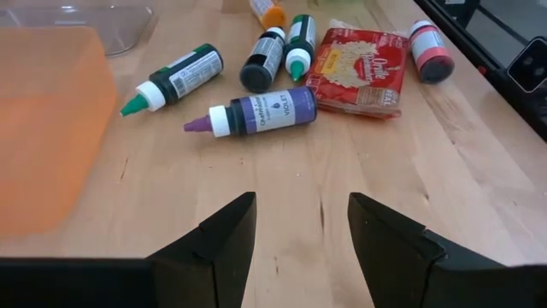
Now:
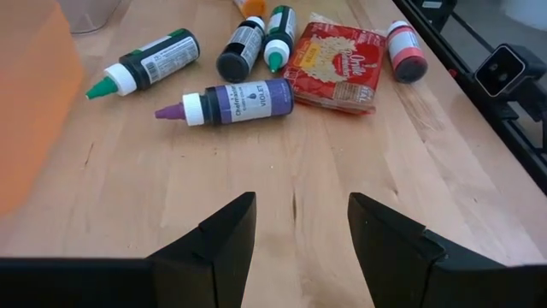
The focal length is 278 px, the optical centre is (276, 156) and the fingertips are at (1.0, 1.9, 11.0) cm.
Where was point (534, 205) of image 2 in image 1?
out of view
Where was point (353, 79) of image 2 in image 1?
[376, 83]
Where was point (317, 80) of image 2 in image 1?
[339, 86]
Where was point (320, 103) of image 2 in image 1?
[343, 109]
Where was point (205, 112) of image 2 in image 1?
[231, 123]
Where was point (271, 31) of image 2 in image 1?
[291, 40]
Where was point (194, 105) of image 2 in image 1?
[220, 117]
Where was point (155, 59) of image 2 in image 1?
[182, 75]
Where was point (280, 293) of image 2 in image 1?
[311, 300]
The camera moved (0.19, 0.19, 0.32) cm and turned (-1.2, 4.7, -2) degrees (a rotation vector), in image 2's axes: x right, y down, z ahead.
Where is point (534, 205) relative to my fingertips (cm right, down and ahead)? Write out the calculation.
Same point in image 1: out of view, so can't triangulate
Depth by eye ≈ 23.9 cm
Right of the camera ≈ 22.6 cm
Down from the camera ≈ 4.3 cm
Offset = (right, down, depth) − fingertips = (22.6, 4.3, 23.9) − (1.0, 1.9, 11.0) = (21.6, 2.4, 12.9) cm
Is that point where the fingertips would close? no
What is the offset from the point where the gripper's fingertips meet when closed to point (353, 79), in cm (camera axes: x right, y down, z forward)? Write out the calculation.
Same point in image 1: (376, 83)
Lens distortion: small
Corrected for the turn = (376, 83) rotated by (1.2, -4.7, 2) degrees = (354, 82)
Disparity in y = 82 − 79 = 3 px, too small to triangulate
Depth by eye ≈ 28.9 cm
Right of the camera = (x − centre x) × depth / focal length = (353 − 276) × 28.9 / 278 = 8.0 cm
Down from the camera = (y − centre y) × depth / focal length = (79 − 156) × 28.9 / 278 = -8.0 cm
Offset = (right, down, depth) − fingertips = (8.0, -8.0, 28.9) − (1.0, 1.9, 11.0) = (7.0, -9.9, 17.9) cm
Is that point where the fingertips would close? no
